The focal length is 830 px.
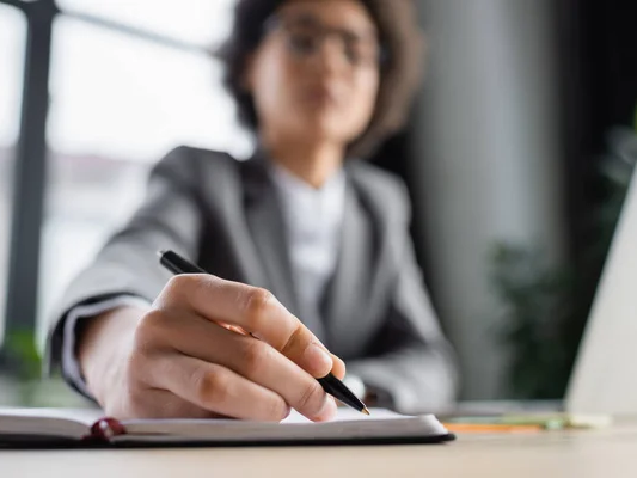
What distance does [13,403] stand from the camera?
2445 millimetres

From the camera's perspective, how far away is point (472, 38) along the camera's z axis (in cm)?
331

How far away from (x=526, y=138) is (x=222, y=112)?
5.14 feet

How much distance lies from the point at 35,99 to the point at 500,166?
1.70 m

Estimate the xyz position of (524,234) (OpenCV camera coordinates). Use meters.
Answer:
(0.79, -0.02, 3.17)

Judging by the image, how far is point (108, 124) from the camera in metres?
2.68

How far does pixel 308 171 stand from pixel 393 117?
0.65 m

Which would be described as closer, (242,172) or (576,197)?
(242,172)

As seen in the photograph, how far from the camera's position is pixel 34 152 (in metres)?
2.58

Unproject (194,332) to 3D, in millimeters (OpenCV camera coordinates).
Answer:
(-81, 61, 540)

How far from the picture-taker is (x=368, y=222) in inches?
65.4

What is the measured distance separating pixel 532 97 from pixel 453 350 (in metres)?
1.05

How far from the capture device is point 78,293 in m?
0.76

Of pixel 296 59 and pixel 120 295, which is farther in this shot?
pixel 296 59

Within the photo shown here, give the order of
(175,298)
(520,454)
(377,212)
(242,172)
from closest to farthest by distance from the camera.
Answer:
1. (520,454)
2. (175,298)
3. (242,172)
4. (377,212)

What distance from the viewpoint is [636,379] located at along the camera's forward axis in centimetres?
96

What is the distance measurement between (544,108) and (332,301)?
85.2 inches

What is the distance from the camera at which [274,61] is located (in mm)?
1639

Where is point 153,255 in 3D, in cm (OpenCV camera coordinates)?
(-15, 1, 76)

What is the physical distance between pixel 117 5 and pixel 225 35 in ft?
3.28

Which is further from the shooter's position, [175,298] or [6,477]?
[175,298]

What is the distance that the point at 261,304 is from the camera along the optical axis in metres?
0.50

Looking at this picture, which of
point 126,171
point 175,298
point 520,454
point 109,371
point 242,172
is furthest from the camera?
point 126,171
